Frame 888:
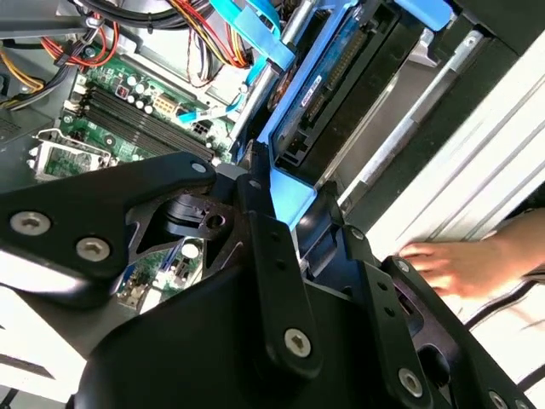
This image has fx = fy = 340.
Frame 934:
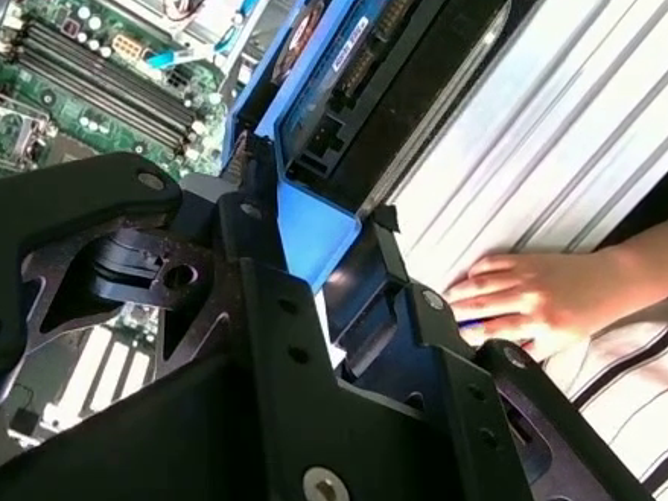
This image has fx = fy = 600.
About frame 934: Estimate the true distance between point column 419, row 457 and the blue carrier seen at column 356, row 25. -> 9.7 centimetres.
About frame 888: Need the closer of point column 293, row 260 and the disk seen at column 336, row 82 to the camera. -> Point column 293, row 260.
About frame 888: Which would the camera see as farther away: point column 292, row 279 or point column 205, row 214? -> Point column 205, row 214.
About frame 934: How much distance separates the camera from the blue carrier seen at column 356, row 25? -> 13.9 centimetres.
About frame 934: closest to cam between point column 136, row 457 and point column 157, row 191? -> Point column 136, row 457.
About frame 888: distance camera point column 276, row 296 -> 7.1 centimetres.
